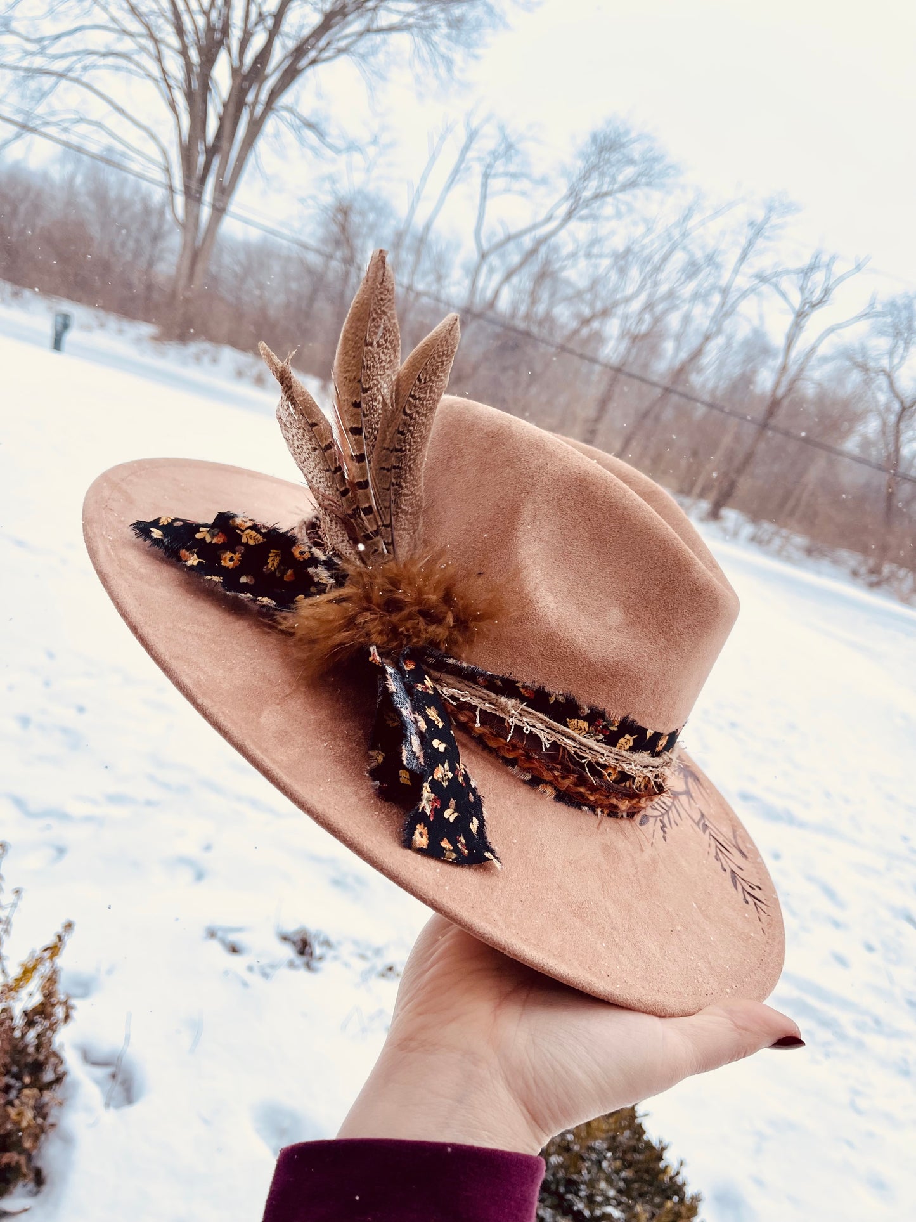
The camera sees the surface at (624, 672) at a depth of 35.4cm.
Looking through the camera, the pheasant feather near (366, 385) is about 32.1cm away.
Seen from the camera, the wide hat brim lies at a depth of 33.7cm.
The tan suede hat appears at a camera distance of 34.6cm.
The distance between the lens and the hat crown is 35.7cm.
